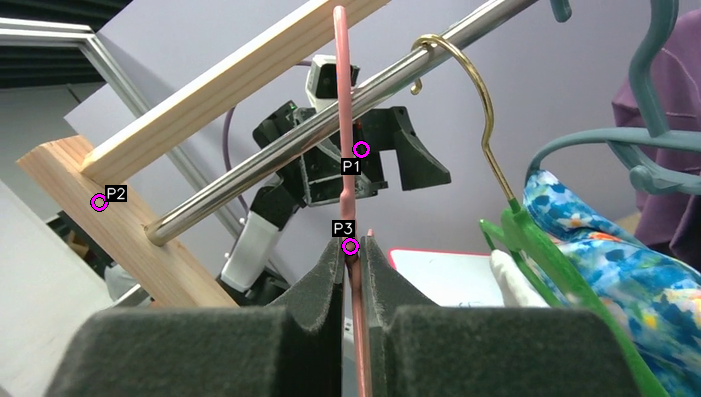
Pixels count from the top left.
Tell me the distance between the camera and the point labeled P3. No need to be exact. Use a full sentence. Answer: The point labeled P3 lies at roughly 13 centimetres from the camera.
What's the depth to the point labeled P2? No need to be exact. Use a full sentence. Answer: The estimated depth of the point labeled P2 from the camera is 15 centimetres.
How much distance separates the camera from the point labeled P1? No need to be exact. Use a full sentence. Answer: Measured from the camera, the point labeled P1 is 42 centimetres away.
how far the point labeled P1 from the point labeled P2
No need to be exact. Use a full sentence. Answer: A straight line from the point labeled P1 to the point labeled P2 would be 30 centimetres long.
